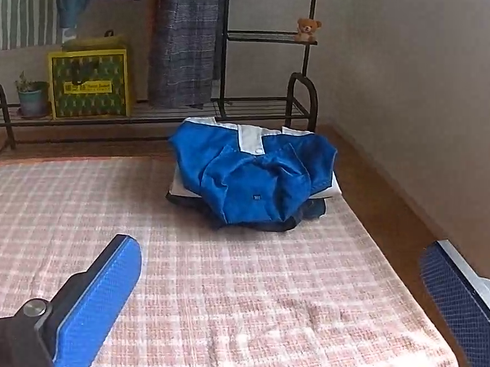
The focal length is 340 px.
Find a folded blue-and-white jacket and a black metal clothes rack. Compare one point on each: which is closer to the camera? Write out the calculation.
Folded blue-and-white jacket: pixel (254, 175), depth ≈ 63.3 cm
Black metal clothes rack: pixel (225, 38), depth ≈ 127.2 cm
Compare the depths: 63.3 < 127.2
Closer to the camera: folded blue-and-white jacket
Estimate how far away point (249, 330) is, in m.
0.41
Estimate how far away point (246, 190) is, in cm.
60.4
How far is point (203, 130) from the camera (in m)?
0.71
